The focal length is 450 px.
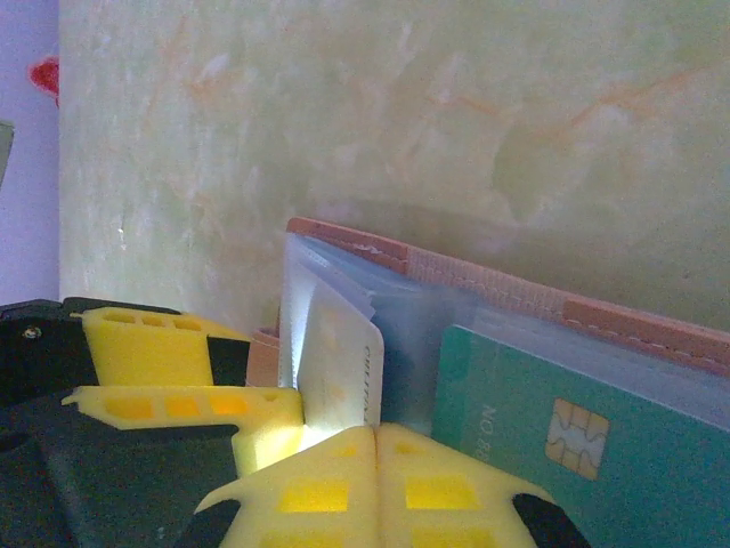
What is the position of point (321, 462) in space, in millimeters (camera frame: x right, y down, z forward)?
(-8, 32, 74)

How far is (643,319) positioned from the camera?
0.249 ft

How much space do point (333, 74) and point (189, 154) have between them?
10.4cm

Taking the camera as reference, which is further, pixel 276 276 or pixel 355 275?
pixel 276 276

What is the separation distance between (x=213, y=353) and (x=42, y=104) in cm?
47.5

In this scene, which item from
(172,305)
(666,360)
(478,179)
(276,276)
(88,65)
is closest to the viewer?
(666,360)

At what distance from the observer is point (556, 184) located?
91 mm

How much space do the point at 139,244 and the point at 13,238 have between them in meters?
0.336

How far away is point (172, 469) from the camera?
92 mm

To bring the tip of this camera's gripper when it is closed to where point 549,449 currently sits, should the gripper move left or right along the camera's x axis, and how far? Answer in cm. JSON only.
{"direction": "right", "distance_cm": 2.9}

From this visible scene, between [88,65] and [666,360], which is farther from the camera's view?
[88,65]

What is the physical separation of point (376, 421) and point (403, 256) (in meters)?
0.043

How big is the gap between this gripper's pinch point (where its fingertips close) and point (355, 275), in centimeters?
4.0

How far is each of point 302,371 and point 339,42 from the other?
0.327ft

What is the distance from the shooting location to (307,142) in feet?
0.485

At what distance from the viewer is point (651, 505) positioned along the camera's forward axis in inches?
2.52

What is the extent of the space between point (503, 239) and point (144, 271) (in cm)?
23.0

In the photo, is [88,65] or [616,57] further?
[88,65]

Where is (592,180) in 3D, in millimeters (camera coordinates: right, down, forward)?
(44, -18, 86)

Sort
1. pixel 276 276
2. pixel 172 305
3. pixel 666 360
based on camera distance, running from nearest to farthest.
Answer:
pixel 666 360 → pixel 276 276 → pixel 172 305

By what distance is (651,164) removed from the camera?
79 millimetres

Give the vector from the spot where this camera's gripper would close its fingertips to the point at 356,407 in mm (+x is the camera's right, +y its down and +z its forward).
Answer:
(-5, -5, 12)

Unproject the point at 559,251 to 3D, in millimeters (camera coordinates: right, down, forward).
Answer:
(40, -5, 92)

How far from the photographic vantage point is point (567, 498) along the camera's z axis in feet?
0.240

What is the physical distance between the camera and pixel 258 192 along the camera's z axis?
0.170m

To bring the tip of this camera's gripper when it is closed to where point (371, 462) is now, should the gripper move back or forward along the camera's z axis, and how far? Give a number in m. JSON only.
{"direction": "back", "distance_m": 0.019}

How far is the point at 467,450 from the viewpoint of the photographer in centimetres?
8.7
